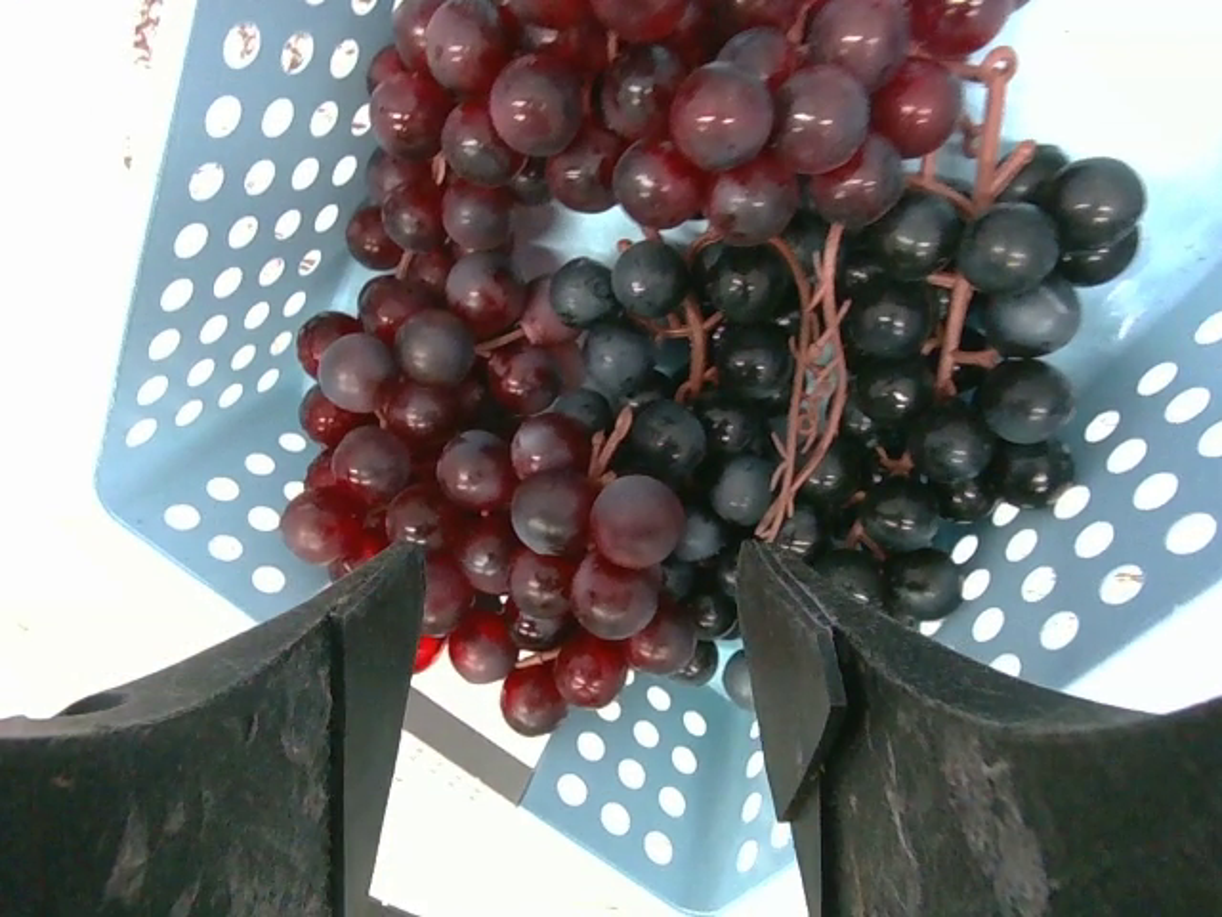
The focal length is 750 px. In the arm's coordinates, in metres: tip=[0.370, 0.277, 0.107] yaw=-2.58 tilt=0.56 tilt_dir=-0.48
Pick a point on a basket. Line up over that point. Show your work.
Basket: pixel (260, 186)
Spot straight below the gripper: (607, 513)
Error right in the picture ≈ -0.090 m
Error up in the picture ≈ 0.066 m
Picture right, in the arm's axes = (cos(yaw), sin(yaw)) = (cos(-2.58), sin(-2.58)) = (-0.846, -0.533)
Picture up, in the arm's axes = (-sin(yaw), cos(yaw)) = (0.533, -0.846)
Move = error right × picture right + error up × picture up = -0.090 × (-0.846, -0.533) + 0.066 × (0.533, -0.846) = (0.111, -0.008) m
Target = tip + move = (0.370, 0.277) + (0.111, -0.008) = (0.481, 0.269) m
Distance to move = √(0.111² + (-0.008)²) = 0.111 m
Lined up before the move (within 0.02 m)? 0.111 ≥ 0.02, so no
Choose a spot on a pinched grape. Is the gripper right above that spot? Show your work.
Pinched grape: pixel (722, 113)
Spot straight below the gripper: (607, 513)
Error right in the picture ≈ 0.021 m
Error up in the picture ≈ 0.080 m
Picture right, in the arm's axes = (cos(yaw), sin(yaw)) = (cos(-2.58), sin(-2.58)) = (-0.846, -0.533)
Picture up, in the arm's axes = (-sin(yaw), cos(yaw)) = (0.533, -0.846)
Move = error right × picture right + error up × picture up = 0.021 × (-0.846, -0.533) + 0.080 × (0.533, -0.846) = (0.025, -0.079) m
Target = tip + move = (0.370, 0.277) + (0.025, -0.079) = (0.395, 0.198) m
Distance to move = √(0.025² + (-0.079)²) = 0.083 m
Lined up (within 0.02 m)? 0.083 ≥ 0.02, so no
